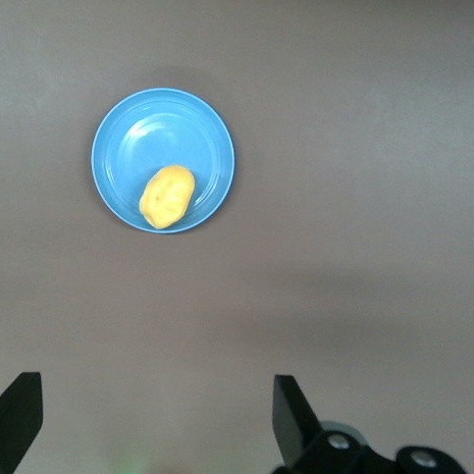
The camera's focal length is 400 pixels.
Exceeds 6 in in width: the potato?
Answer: No.
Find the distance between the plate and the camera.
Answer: 22 in.
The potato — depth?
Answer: 21 in.
